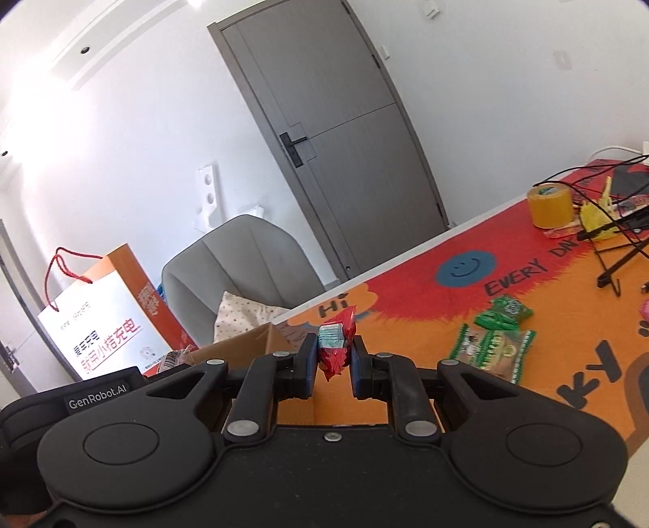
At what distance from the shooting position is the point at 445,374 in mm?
83

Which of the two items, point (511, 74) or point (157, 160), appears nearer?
point (511, 74)

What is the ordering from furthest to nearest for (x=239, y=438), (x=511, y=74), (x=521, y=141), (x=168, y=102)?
(x=168, y=102)
(x=521, y=141)
(x=511, y=74)
(x=239, y=438)

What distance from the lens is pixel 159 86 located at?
4.668 feet

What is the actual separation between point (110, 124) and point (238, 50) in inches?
38.63

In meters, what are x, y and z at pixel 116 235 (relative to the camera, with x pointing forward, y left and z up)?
(1.710, 1.513, 0.223)

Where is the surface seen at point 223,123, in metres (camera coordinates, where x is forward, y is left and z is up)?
(1.582, 0.656, 0.863)

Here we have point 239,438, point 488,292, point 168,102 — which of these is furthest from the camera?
point 168,102

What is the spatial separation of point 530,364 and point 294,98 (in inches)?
70.34

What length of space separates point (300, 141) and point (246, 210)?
536 millimetres

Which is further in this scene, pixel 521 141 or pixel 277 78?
pixel 277 78

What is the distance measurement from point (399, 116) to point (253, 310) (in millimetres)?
1483

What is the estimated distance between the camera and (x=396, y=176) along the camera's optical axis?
5.978 ft

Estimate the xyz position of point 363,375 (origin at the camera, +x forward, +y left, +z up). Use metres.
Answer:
(0.093, -0.010, -0.035)

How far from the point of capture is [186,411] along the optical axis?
59 millimetres

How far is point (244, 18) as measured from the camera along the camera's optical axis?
4.376 feet

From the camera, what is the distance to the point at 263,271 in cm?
94.1

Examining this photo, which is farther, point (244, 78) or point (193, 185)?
point (193, 185)

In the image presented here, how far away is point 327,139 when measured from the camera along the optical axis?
1694 millimetres

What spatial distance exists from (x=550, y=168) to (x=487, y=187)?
0.487 m

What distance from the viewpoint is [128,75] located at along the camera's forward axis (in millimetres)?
1346

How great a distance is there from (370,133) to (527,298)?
1651 mm

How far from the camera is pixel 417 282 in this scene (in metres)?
0.432
